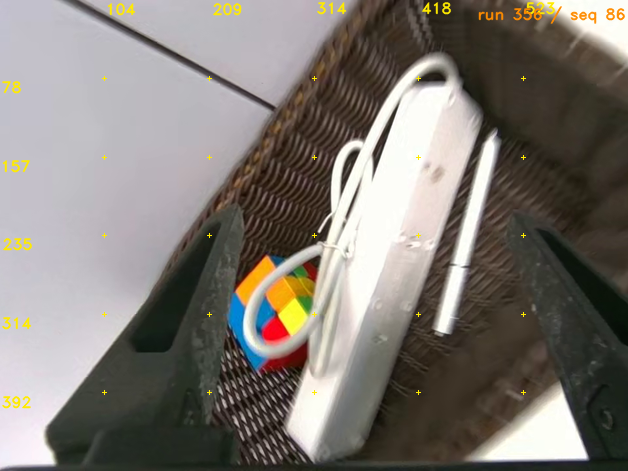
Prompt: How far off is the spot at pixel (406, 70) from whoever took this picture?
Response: approx. 262 mm

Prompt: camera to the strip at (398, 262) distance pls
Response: approx. 253 mm

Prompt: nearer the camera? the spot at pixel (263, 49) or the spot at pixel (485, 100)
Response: the spot at pixel (263, 49)

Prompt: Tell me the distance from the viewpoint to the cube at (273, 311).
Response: approx. 285 mm

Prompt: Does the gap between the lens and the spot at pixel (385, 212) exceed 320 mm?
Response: no

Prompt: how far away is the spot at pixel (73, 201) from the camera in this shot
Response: approx. 220 mm

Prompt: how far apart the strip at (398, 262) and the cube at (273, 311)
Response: approx. 91 mm

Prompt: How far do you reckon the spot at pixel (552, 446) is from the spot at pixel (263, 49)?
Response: approx. 287 mm

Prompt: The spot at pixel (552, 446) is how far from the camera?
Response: approx. 249 mm

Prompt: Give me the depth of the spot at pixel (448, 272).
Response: approx. 285 mm

